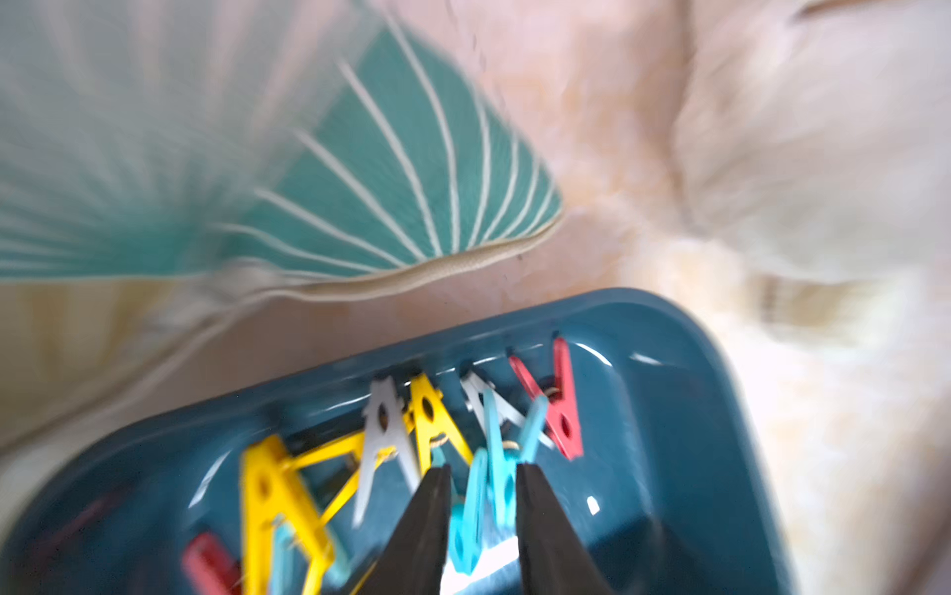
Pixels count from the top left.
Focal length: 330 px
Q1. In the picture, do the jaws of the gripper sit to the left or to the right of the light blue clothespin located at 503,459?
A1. Left.

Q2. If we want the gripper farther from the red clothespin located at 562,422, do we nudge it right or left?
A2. Left.

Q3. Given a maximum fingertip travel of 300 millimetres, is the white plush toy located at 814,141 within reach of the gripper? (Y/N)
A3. Y.

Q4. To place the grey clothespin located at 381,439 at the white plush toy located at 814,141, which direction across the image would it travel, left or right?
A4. Right.

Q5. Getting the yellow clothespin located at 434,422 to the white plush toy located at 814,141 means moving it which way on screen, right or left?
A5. Right.

